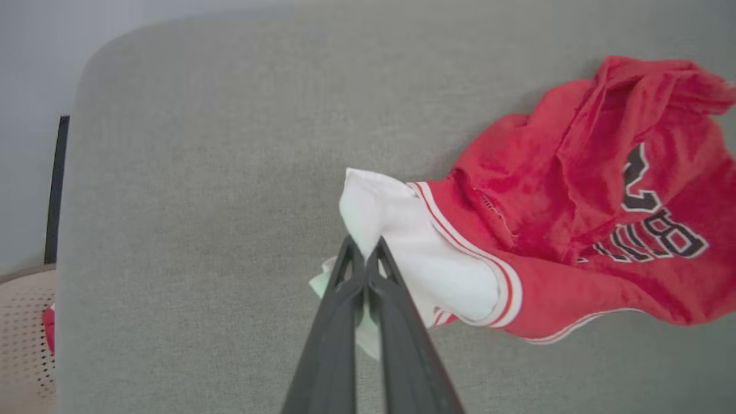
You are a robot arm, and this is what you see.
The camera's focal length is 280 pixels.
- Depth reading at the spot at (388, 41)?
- 302 millimetres
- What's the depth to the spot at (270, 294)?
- 234 millimetres
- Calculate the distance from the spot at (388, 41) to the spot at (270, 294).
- 278 millimetres
